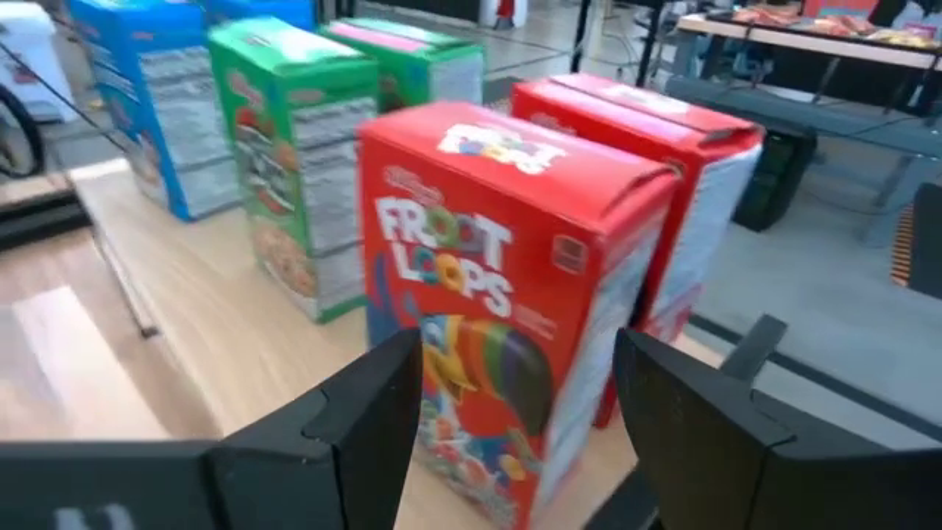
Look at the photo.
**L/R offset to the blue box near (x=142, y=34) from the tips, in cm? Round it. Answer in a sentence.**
The lateral move that lines the hand up with the blue box near (x=142, y=34) is 18 centimetres left.

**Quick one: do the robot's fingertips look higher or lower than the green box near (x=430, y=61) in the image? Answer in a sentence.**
The robot's fingertips are lower in the image.

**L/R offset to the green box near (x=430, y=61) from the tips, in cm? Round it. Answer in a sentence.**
The lateral move that lines the hand up with the green box near (x=430, y=61) is 3 centimetres left.

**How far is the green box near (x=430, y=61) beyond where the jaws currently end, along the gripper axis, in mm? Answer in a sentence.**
The forward offset of the green box near (x=430, y=61) from the gripper's fingertips along the gripper's pointing direction is 116 millimetres.

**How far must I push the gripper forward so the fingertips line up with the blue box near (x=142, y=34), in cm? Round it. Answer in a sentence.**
The fingertips would come level with the blue box near (x=142, y=34) after a forward move of 17 centimetres.

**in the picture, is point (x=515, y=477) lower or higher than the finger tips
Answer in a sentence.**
In the picture, point (x=515, y=477) appears lower than the finger tips.

